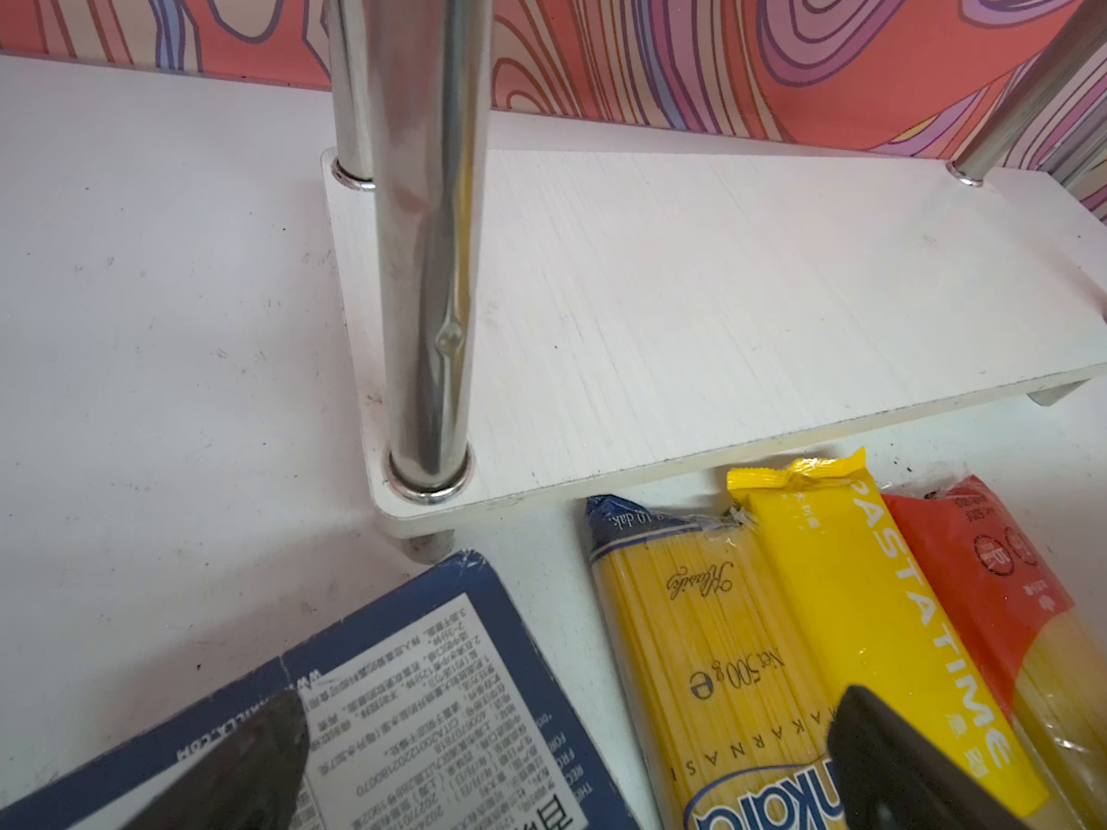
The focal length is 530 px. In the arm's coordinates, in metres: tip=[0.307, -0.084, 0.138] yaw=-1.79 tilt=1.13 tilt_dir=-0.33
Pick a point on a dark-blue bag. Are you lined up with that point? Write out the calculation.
Dark-blue bag: pixel (546, 732)
Where the gripper would land if it went straight down: (513, 764)
Gap right in the picture ≈ 0.008 m
Gap up in the picture ≈ 0.008 m
Picture right, in the arm's axes = (cos(yaw), sin(yaw)) = (cos(-1.79), sin(-1.79)) = (-0.217, -0.976)
Picture up, in the arm's axes = (-sin(yaw), cos(yaw)) = (0.976, -0.217)
Move = gap right · picture right + gap up · picture up = 0.008 · (-0.217, -0.976) + 0.008 · (0.976, -0.217) = (0.006, -0.010) m
New position = tip + move = (0.307, -0.084) + (0.006, -0.010) = (0.313, -0.094) m
Distance to move = √(0.006² + (-0.010)²) = 0.012 m
Lined up (within 0.02 m)? 0.012 < 0.02, so yes
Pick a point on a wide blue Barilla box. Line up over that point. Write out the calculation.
Wide blue Barilla box: pixel (428, 737)
Where the gripper would land if it went straight down: (513, 764)
Gap right in the picture ≈ -0.023 m
Gap up in the picture ≈ 0.005 m
Picture right, in the arm's axes = (cos(yaw), sin(yaw)) = (cos(-1.79), sin(-1.79)) = (-0.217, -0.976)
Picture up, in the arm's axes = (-sin(yaw), cos(yaw)) = (0.976, -0.217)
Move = gap right · picture right + gap up · picture up = -0.023 · (-0.217, -0.976) + 0.005 · (0.976, -0.217) = (0.010, 0.021) m
New position = tip + move = (0.307, -0.084) + (0.010, 0.021) = (0.317, -0.063) m
Distance to move = √(0.010² + 0.021²) = 0.023 m
Lined up before moving (within 0.02 m)? 0.023 ≥ 0.02, so no
